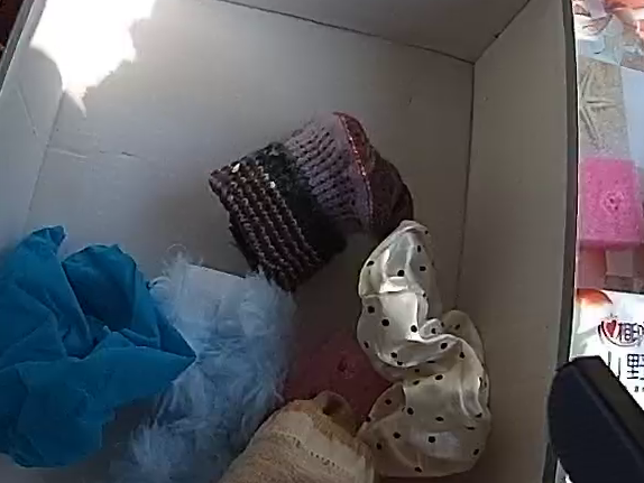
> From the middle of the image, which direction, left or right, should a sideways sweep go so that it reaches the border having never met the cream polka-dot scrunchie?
left
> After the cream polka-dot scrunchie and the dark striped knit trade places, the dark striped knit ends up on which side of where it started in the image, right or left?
right
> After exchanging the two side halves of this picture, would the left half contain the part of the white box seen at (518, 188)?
yes
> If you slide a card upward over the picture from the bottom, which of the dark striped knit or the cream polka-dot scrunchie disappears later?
the dark striped knit
